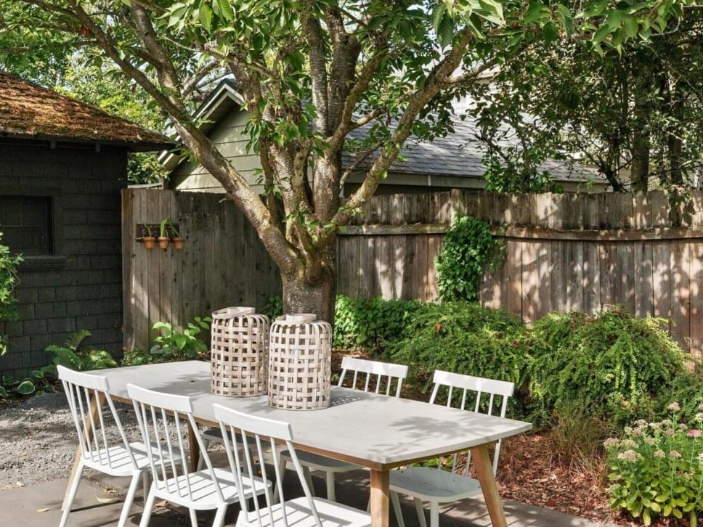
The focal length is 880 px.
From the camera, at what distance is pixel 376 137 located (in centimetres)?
763

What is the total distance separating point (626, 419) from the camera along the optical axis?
20.9ft

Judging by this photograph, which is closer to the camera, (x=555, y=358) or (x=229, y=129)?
(x=555, y=358)

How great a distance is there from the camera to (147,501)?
4.53m

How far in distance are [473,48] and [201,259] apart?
16.0ft

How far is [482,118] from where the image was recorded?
9.01m

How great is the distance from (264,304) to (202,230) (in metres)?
1.36

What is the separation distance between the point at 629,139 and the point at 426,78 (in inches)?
109

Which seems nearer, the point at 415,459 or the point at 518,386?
the point at 415,459

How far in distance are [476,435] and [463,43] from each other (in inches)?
99.6

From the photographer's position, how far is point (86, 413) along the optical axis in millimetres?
6681

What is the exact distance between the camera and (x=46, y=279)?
28.7 feet

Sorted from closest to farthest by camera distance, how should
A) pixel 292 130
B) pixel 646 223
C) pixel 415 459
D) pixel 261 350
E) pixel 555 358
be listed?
pixel 415 459 < pixel 261 350 < pixel 292 130 < pixel 555 358 < pixel 646 223

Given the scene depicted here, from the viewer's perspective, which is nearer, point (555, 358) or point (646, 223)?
point (555, 358)

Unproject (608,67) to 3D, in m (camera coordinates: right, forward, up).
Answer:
(2.26, 8.10, 1.75)

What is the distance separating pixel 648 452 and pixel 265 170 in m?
3.17

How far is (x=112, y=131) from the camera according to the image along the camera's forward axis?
9119mm

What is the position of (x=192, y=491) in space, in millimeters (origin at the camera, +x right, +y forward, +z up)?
(-802, 4386, -1147)

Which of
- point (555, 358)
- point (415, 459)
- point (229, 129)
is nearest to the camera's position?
point (415, 459)

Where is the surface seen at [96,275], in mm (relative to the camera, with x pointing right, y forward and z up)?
(-2721, 9209, -128)

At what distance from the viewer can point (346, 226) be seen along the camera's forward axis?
10534 mm

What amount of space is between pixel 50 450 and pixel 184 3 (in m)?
3.66

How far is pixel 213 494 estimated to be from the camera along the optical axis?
4.32 meters
